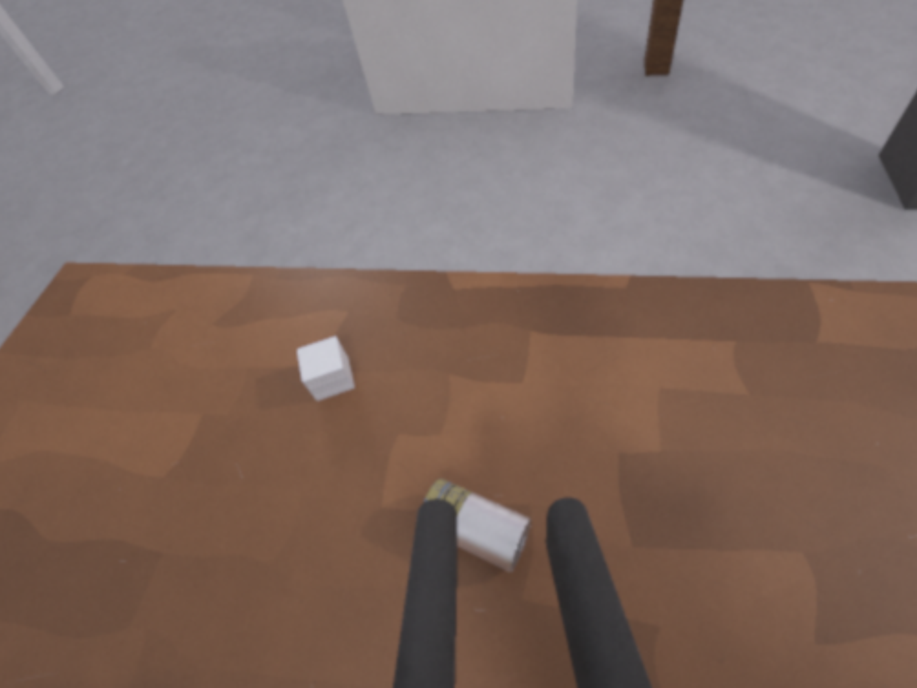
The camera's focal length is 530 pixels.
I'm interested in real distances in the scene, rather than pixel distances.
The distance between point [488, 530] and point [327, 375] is 13.2 centimetres.
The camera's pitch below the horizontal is 55°.
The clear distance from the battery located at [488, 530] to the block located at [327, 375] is 9.0 centimetres.
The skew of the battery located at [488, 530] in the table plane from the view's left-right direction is 27°.
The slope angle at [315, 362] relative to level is 0°.
